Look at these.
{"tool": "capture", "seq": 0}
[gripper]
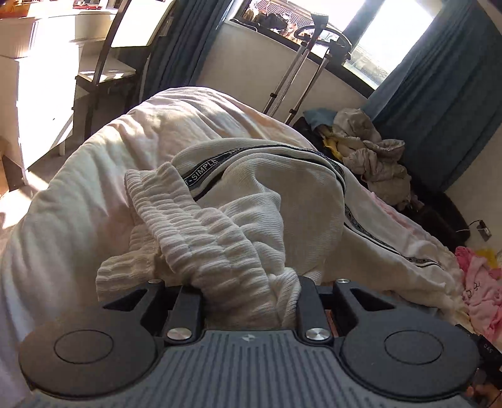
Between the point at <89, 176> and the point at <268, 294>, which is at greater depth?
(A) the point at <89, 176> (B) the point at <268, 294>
(A)
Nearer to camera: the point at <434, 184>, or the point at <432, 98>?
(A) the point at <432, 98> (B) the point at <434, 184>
(A)
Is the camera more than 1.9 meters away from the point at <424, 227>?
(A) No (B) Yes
(A)
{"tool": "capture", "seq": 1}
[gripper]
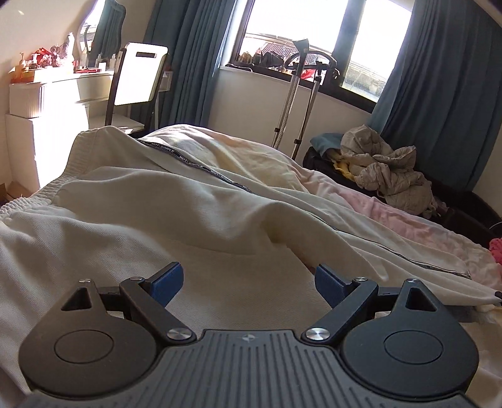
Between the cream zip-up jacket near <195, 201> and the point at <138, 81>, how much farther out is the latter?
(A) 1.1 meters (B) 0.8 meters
(B)
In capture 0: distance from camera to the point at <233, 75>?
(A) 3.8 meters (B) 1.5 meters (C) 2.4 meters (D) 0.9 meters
(B)
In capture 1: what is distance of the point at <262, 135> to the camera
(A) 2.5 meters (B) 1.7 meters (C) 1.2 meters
(B)
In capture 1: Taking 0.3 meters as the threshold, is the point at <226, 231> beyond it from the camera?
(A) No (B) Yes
(A)
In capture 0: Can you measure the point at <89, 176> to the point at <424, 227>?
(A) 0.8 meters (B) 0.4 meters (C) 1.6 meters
(C)
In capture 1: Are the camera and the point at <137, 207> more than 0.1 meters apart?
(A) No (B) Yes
(B)
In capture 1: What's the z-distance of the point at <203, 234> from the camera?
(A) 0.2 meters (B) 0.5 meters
(A)
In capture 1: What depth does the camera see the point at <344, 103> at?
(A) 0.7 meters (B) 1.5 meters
(B)
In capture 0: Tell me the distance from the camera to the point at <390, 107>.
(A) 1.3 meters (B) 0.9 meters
(A)
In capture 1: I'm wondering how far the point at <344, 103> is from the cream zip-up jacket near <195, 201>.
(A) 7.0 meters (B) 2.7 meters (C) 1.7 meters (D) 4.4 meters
(C)
